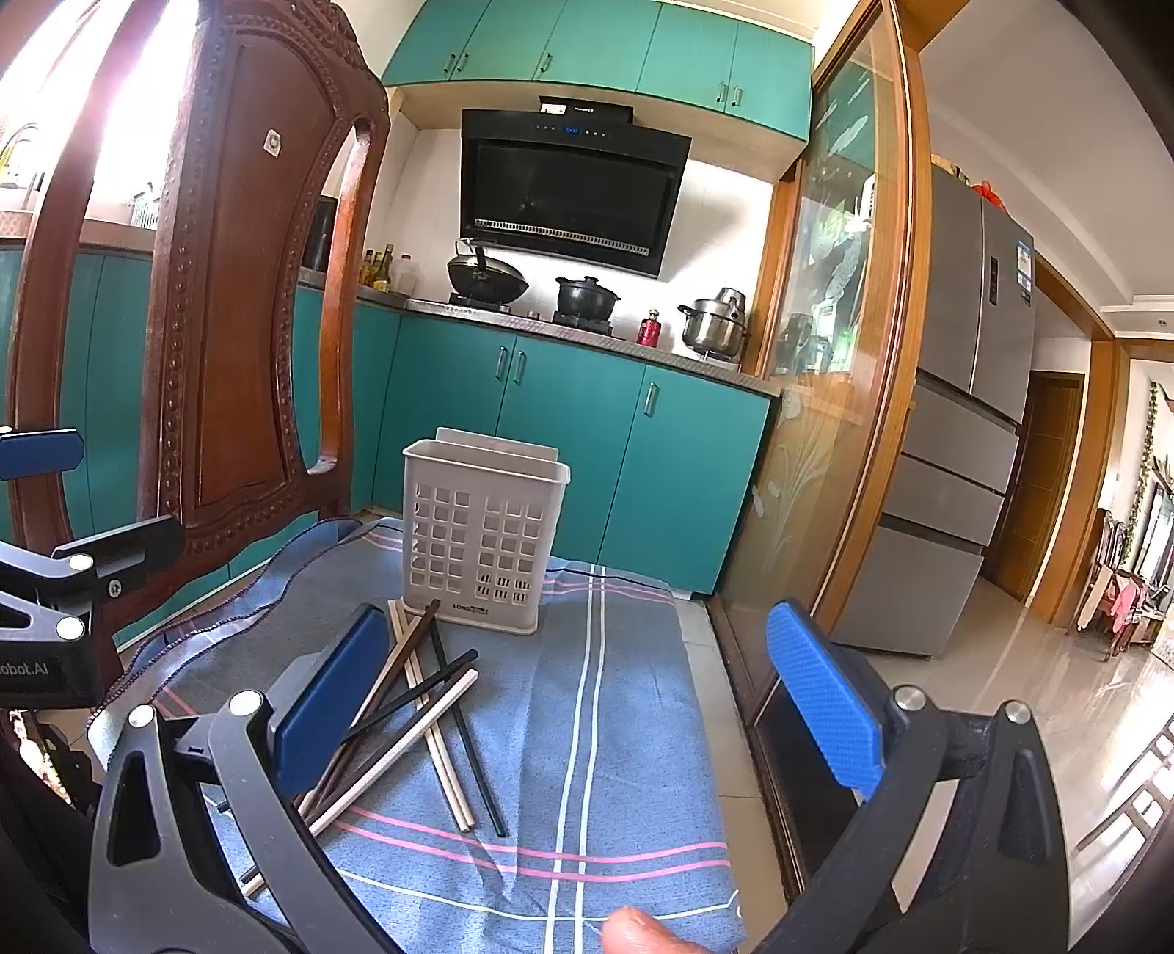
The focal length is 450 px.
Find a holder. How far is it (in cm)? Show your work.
Pixel: (481, 536)
Edges: (403, 516), (552, 545)
Span in pixels = sqrt((552 - 403)^2 + (545 - 516)^2) = 152 px
Actual span ≈ 13.2 cm
Distance from the camera = focal length * actual span / span in pixels = 450 * 13.2 / 152 = 39.1 cm
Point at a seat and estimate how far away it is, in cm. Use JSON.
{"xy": [221, 309], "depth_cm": 24.5}
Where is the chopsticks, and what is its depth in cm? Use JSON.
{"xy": [426, 720], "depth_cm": 24.7}
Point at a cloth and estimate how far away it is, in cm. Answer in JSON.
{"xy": [624, 734], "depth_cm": 28.1}
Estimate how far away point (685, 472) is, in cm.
141.5
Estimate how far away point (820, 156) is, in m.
1.178
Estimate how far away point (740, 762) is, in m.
0.797
